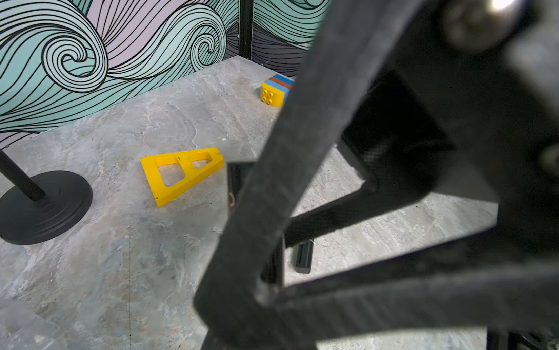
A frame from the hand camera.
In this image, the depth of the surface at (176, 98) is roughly 20.6 inches.
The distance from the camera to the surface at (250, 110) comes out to 20.9 inches.
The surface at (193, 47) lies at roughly 24.6 inches from the camera.
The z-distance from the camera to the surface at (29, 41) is 14.0 inches.
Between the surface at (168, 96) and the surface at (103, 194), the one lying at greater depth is the surface at (168, 96).
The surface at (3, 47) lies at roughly 13.1 inches from the camera.
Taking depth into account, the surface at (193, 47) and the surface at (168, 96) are 7.4 inches apart.
